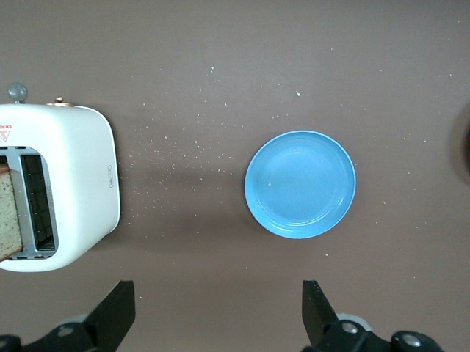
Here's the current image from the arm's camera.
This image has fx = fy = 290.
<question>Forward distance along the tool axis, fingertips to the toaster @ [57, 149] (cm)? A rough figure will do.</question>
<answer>19cm from the fingertips.</answer>
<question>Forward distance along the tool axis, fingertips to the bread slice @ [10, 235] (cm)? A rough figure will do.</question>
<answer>19cm from the fingertips.</answer>
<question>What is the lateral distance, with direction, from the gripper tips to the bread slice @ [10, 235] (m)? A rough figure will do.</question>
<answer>About 0.27m left, I think.</answer>
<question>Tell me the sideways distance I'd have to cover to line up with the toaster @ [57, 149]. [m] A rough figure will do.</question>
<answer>Best guess: 0.21m left.</answer>
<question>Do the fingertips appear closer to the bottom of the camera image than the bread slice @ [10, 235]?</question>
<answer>Yes.</answer>
